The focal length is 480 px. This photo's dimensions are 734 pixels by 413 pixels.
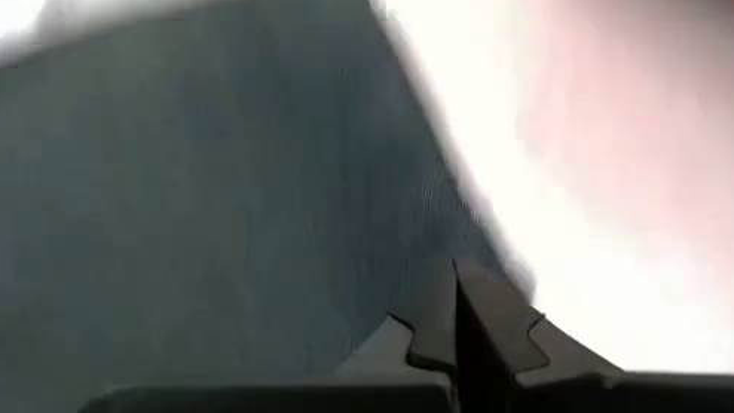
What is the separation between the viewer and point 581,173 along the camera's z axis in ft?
0.707

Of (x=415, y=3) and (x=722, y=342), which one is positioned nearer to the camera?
(x=722, y=342)

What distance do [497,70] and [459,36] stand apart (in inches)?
1.68

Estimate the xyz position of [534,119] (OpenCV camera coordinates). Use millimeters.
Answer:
(86, -45, 242)

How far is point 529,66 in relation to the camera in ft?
0.884

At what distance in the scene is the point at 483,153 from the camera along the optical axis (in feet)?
0.762

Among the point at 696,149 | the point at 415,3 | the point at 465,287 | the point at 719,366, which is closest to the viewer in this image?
the point at 465,287

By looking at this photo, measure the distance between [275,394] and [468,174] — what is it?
0.657ft

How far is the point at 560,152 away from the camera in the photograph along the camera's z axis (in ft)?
0.739

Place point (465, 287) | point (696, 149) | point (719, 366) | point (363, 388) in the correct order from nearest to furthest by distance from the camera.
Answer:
1. point (363, 388)
2. point (465, 287)
3. point (719, 366)
4. point (696, 149)

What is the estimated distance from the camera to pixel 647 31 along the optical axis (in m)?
0.273

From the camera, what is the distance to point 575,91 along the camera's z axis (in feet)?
0.820

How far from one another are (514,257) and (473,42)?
0.517ft

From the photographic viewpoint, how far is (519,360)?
0.061 meters

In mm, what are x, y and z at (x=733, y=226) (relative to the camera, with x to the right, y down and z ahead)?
(149, 8, 185)

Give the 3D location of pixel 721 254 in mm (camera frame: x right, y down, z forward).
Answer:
(139, 19, 179)

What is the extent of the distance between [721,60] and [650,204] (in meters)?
0.118

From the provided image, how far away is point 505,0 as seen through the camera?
1.037 feet

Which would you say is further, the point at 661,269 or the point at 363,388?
the point at 661,269

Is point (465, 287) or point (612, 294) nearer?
point (465, 287)

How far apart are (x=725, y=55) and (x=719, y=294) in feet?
0.512

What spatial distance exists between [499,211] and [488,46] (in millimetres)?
127

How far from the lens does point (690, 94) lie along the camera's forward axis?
0.772 ft
